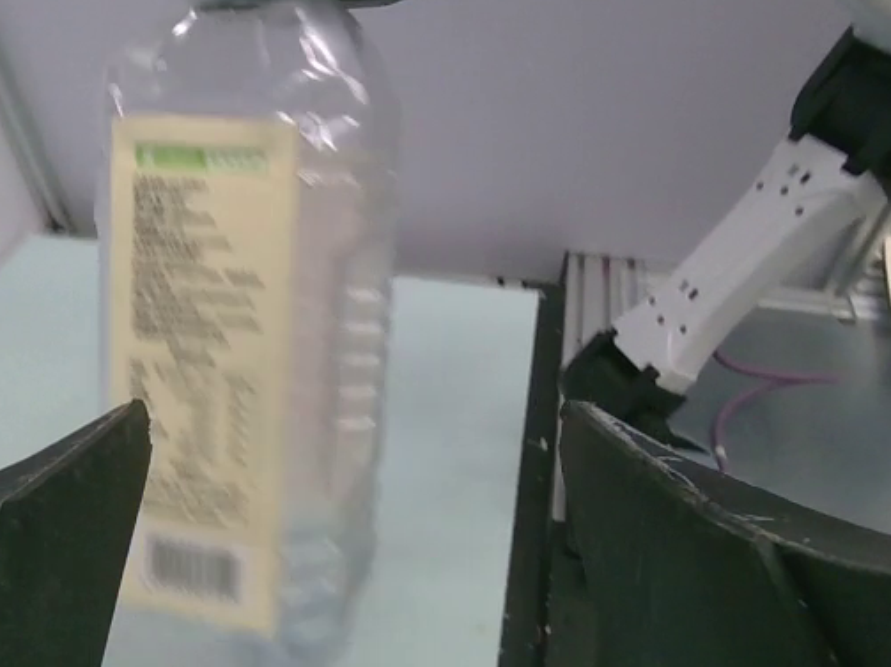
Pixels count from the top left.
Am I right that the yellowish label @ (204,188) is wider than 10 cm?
no
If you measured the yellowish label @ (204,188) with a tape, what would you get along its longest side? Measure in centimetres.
The longest measurement of the yellowish label @ (204,188) is around 13.7 cm.
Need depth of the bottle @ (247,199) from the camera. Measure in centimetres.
The z-distance from the camera to the bottle @ (247,199) is 17.6 cm.
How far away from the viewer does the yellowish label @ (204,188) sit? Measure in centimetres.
The camera is separated from the yellowish label @ (204,188) by 17.8 cm.
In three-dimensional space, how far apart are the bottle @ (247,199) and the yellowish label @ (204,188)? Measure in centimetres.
The straight-line distance between the bottle @ (247,199) and the yellowish label @ (204,188) is 1.2 cm.
